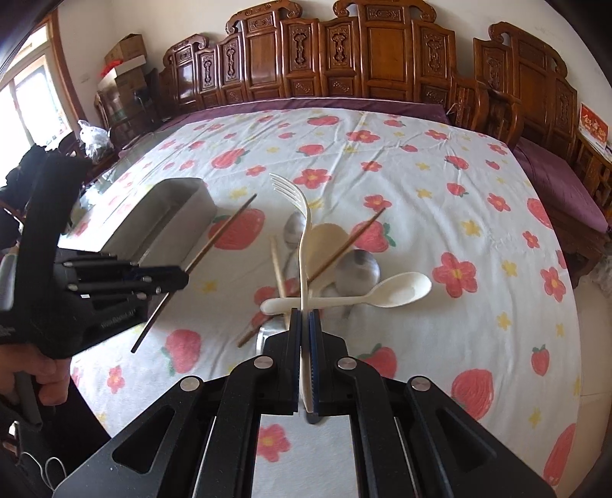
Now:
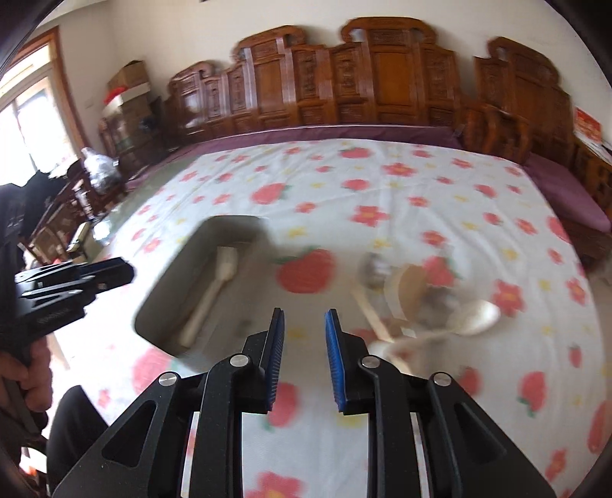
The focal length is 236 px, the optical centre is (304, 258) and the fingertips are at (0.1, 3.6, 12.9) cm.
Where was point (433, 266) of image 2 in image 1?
[365, 230]
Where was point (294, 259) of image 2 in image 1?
[228, 218]
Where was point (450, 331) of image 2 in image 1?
[364, 300]
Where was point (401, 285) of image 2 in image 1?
[316, 245]
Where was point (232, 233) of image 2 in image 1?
[179, 194]
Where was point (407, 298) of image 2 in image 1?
[320, 258]
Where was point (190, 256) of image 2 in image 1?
[143, 215]
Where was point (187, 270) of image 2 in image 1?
[142, 227]
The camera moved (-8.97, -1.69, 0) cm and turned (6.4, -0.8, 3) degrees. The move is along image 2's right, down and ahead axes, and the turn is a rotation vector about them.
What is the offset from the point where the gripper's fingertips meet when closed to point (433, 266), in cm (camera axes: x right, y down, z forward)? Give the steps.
Same point in image 1: (365, 230)
Lens distortion: too large to triangulate
Depth ~ 26.8 cm
Right of the camera ~ 16.3 cm
Down from the camera ~ 1.0 cm
From the fingertips = (right, down, depth) - fingertips = (16.3, 1.0, 26.8) - (0.1, 3.6, 12.9) = (16.2, -2.6, 13.9) cm
If I closed now, would that point be between the fingertips? no
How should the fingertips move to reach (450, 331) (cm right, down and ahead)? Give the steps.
Same point in image 1: (364, 300)
Lens distortion: too large to triangulate
Depth ~ 20.6 cm
Right of the camera ~ 15.3 cm
Down from the camera ~ 7.7 cm
From the fingertips = (right, down, depth) - fingertips = (15.3, 7.7, 20.6) - (0.1, 3.6, 12.9) = (15.2, 4.1, 7.7) cm
If I closed now, would that point be between the fingertips? no
